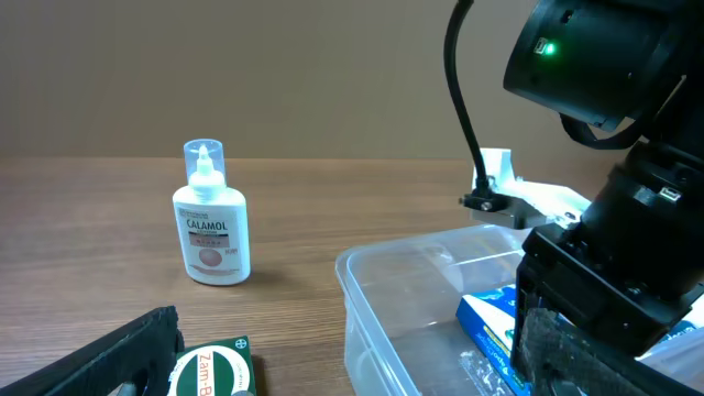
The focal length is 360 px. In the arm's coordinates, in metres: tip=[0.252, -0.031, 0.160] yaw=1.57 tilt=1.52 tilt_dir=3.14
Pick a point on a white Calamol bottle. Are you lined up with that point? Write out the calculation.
White Calamol bottle: at (211, 224)
Spot straight below the gripper: below the picture
Gap right in the picture ≈ -0.111 m
Gap up in the picture ≈ 0.188 m
Picture right, in the arm's axes = (cos(yaw), sin(yaw)) = (cos(1.57), sin(1.57)) = (0.001, 1.000)
Picture up, in the arm's axes = (-sin(yaw), cos(yaw)) = (-1.000, 0.001)
Move = gap right × picture right + gap up × picture up = -0.111 × (0.001, 1.000) + 0.188 × (-1.000, 0.001) = (-0.188, -0.111) m
Goal = tip + move = (0.252, -0.031) + (-0.188, -0.111) = (0.064, -0.142) m
Length of the move = √((-0.188)² + (-0.111)²) = 0.218 m
Lined up (within 0.02 m)? 0.218 ≥ 0.02, so no
